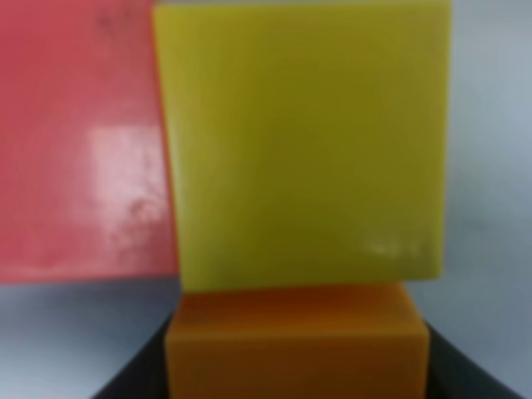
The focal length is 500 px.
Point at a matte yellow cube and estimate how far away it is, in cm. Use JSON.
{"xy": [305, 108], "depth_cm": 7.5}
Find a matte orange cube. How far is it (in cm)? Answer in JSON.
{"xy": [329, 342], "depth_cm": 8.4}
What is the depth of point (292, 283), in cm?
8.1
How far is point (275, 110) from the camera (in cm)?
7.5
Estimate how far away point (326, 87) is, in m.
0.07
